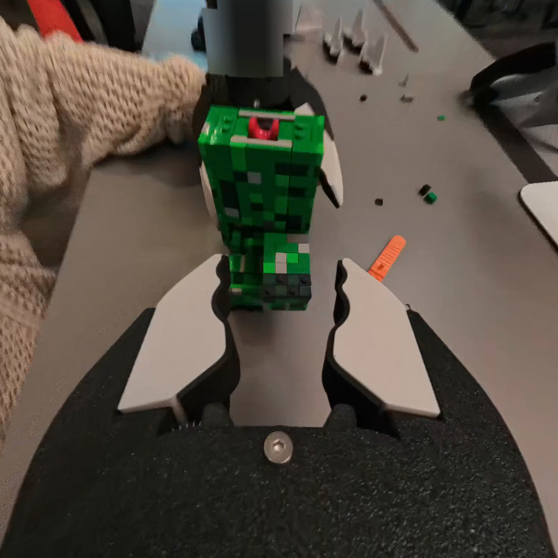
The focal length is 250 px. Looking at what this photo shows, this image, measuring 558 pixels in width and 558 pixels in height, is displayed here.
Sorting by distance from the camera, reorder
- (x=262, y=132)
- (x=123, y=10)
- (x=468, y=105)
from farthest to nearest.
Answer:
(x=123, y=10) → (x=468, y=105) → (x=262, y=132)

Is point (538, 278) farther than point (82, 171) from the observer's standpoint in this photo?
No

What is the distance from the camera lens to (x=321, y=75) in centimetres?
48.3

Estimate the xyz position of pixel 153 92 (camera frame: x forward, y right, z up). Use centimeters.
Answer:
(27.7, -14.1, 21.0)

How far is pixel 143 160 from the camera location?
1.059 ft

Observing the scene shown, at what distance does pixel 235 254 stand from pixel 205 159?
0.083 m

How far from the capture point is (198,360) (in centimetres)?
7.2

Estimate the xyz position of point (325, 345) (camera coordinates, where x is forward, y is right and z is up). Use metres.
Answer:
(0.226, 0.042, -0.061)

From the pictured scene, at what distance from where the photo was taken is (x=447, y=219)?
29.4 centimetres

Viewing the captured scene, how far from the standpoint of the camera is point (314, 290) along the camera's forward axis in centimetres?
24.9

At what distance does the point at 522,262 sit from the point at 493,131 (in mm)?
239

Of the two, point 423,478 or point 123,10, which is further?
point 123,10

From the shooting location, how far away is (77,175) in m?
0.339

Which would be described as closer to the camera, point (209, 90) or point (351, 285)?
point (351, 285)

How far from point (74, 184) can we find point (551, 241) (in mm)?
611

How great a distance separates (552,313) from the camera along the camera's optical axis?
0.245m

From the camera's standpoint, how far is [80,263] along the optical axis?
0.836ft

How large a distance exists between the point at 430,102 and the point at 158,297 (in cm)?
50.6

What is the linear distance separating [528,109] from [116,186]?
63.9 cm

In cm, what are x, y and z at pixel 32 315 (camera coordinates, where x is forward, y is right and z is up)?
(29.4, -29.1, -4.4)

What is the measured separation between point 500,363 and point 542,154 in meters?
0.341

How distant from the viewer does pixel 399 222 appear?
0.291m

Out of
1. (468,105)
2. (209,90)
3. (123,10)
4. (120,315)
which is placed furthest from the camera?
(123,10)
